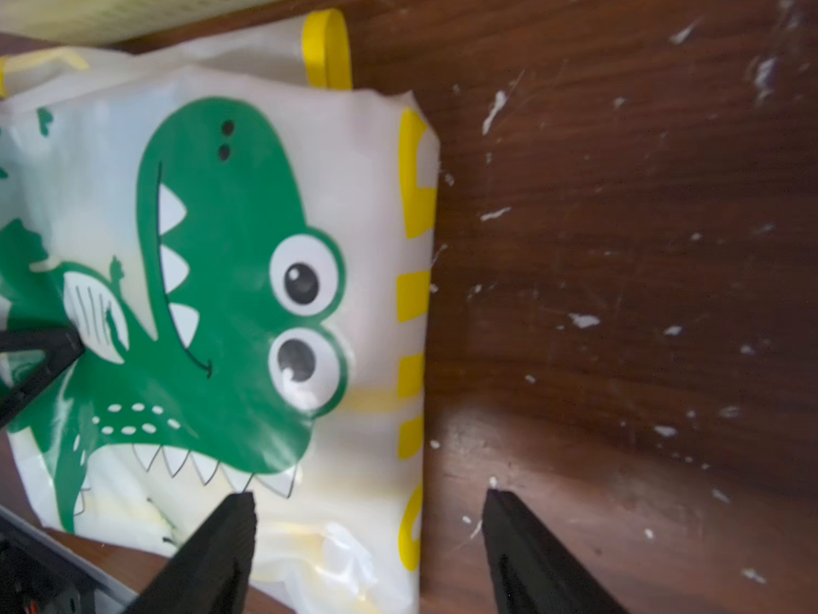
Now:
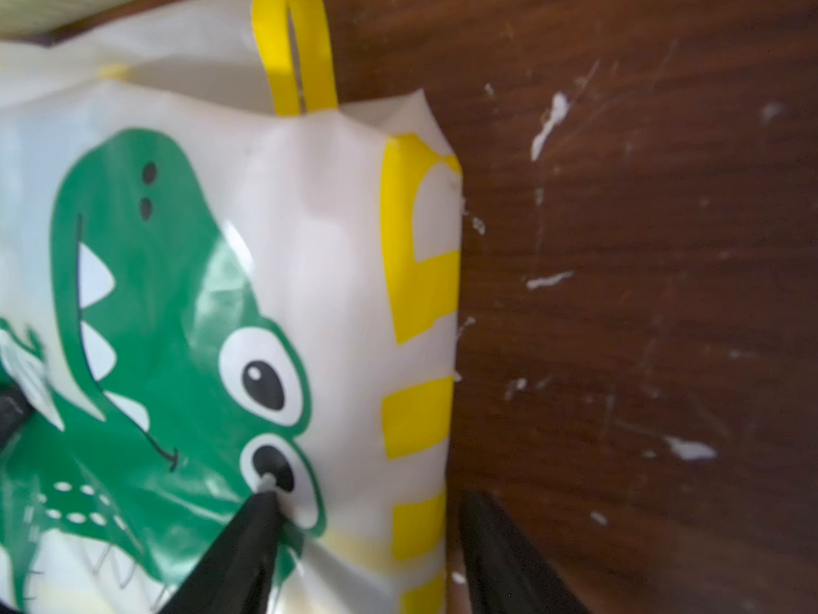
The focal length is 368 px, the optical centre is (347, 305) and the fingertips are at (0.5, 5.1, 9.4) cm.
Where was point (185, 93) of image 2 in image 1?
[259, 75]
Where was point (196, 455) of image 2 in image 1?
[231, 358]
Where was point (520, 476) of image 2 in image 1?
[477, 356]
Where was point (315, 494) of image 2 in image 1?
[338, 362]
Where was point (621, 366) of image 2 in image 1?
[541, 269]
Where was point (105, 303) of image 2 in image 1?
[180, 228]
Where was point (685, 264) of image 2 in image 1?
[576, 197]
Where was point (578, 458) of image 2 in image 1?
[516, 337]
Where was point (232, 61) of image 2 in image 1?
[282, 64]
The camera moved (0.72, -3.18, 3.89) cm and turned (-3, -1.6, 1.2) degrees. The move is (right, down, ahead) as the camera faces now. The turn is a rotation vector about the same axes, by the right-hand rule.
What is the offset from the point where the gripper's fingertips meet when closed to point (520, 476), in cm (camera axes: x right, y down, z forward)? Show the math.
Match in image 1: (477, 356)
Lens distortion: small
With the camera's turn undone = (477, 356) rotated by (3, 1.6, -1.2) degrees = (489, 334)
Shift in y = 334 - 476 = -142 px
Pixels from centre = 334 - 305 = 29 px
Depth = (focal length * move down - pixels from centre * move ahead) / shift = (368 * (-3.18) - 29 * 3.89) / (-142) = (-1170.24 - 112.81) / (-142) = -1283.05 / (-142) = 9.0 cm
Right of the camera ~ 4.2 cm
Down from the camera ~ 3.9 cm
Offset = (right, down, depth) - fingertips = (4.2, 3.9, 9.0) - (0.5, 5.1, 9.4) = (3.7, -1.2, -0.4) cm
Is that point where the fingertips would close? maybe
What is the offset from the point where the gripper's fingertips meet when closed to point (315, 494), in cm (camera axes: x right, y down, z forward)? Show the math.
Match in image 1: (338, 362)
Lens distortion: small
With the camera's turn undone = (338, 362) rotated by (3, 1.6, -1.2) degrees = (349, 342)
Shift in y = 342 - 494 = -152 px
Pixels from centre = 342 - 305 = 37 px
Depth = (focal length * move down - pixels from centre * move ahead) / shift = (368 * (-3.18) - 37 * 3.89) / (-152) = (-1170.24 - 143.93) / (-152) = -1314.17 / (-152) = 8.6 cm
Right of the camera ~ -0.8 cm
Down from the camera ~ 4.1 cm
Offset = (right, down, depth) - fingertips = (-0.8, 4.1, 8.6) - (0.5, 5.1, 9.4) = (-1.3, -1.0, -0.8) cm
Is that point where the fingertips would close? maybe
